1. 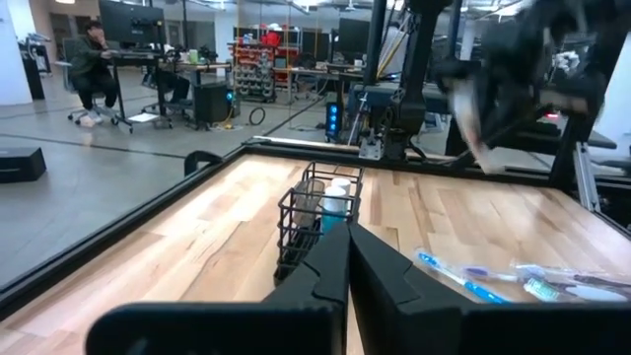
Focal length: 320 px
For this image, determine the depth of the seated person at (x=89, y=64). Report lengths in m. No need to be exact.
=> 3.47 m
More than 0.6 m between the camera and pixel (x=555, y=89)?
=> nope
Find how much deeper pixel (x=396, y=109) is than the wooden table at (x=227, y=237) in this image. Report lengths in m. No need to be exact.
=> 0.23 m
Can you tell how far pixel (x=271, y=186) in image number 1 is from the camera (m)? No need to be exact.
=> 0.68 m
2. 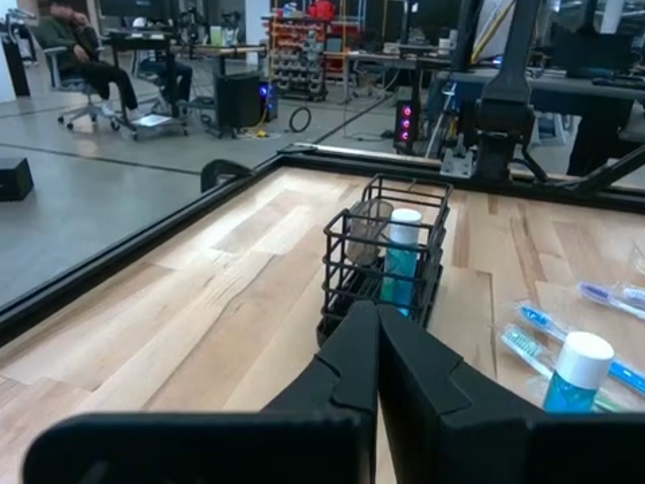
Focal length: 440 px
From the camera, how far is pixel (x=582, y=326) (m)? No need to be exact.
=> 0.43 m
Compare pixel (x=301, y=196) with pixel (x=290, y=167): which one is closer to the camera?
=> pixel (x=301, y=196)
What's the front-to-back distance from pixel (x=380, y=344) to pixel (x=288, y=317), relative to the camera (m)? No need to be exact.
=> 0.34 m
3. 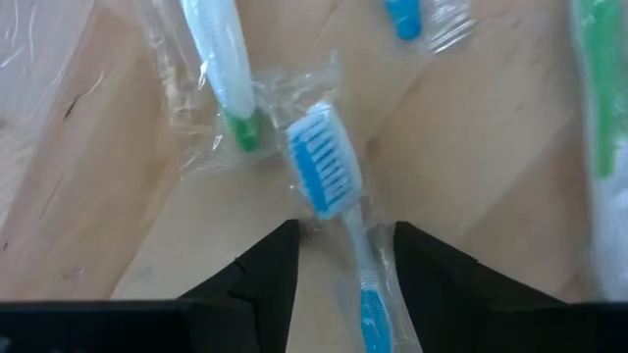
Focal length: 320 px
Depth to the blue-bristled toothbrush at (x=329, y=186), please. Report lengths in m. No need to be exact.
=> 0.10 m
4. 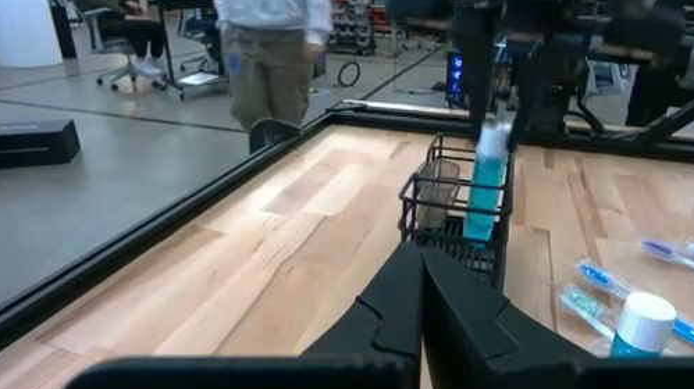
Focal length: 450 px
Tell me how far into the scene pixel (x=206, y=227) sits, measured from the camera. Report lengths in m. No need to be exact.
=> 0.52 m
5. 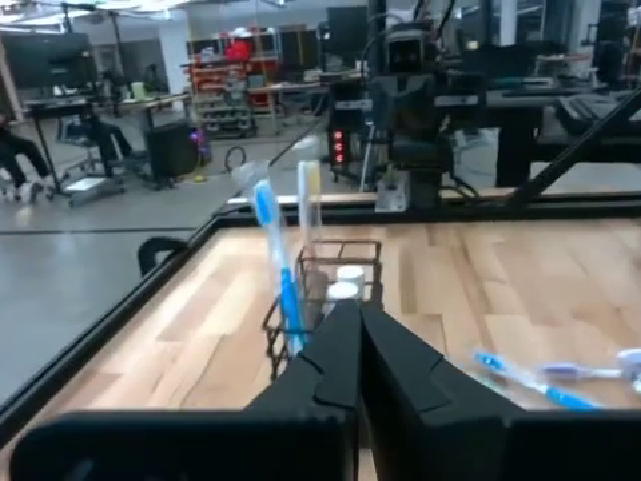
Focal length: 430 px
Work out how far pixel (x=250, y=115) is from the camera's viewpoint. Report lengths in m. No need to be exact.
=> 4.57 m
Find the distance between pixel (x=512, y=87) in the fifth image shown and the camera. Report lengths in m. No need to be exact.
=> 1.15 m
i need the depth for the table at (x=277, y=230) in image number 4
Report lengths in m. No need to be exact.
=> 0.52 m
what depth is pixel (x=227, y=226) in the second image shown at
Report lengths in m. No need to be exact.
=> 0.61 m
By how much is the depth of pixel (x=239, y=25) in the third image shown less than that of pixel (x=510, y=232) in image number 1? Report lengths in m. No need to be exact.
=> 0.48 m
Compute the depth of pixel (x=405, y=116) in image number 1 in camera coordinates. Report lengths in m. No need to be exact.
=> 0.71 m
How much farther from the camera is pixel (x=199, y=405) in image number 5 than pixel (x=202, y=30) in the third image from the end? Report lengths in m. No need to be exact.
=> 0.30 m
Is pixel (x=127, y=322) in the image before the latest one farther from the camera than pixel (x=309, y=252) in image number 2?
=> nope
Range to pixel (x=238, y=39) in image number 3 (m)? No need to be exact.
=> 0.09 m
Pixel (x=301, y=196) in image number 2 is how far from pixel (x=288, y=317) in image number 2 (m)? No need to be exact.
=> 0.34 m
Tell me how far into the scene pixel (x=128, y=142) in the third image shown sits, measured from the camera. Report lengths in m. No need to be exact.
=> 0.10 m
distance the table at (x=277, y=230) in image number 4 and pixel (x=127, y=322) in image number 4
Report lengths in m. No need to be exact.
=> 0.18 m
